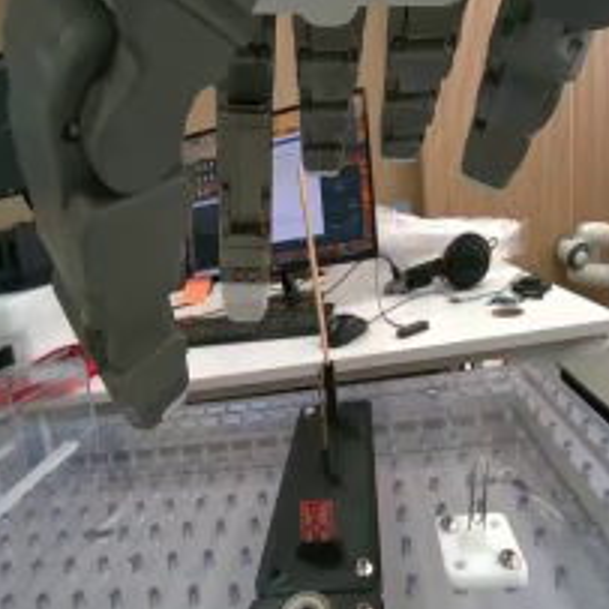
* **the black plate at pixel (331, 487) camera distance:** 0.281 m
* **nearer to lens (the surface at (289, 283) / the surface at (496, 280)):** the surface at (496, 280)
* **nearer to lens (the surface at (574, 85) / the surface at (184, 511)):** the surface at (184, 511)
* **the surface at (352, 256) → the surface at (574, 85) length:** 2.028 m
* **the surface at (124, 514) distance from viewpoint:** 0.307 m
